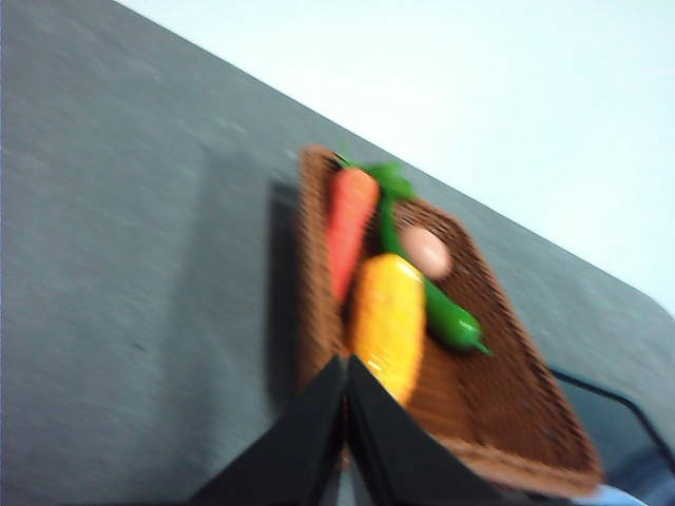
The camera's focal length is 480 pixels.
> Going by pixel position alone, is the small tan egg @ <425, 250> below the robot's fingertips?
Nope
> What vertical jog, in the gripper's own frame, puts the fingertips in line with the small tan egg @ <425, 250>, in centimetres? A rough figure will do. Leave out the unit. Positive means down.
8
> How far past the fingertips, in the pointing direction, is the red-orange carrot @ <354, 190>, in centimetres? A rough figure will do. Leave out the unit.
28
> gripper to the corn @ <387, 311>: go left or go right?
right
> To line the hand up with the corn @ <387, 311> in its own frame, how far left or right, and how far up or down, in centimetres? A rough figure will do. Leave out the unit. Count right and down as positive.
3, 7
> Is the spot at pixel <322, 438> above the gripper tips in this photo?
Nope
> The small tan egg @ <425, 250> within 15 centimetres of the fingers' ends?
Nope
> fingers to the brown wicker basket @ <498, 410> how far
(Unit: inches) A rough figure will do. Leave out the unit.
10
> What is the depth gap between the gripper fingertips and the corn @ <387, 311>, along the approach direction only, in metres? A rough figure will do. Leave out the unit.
0.16
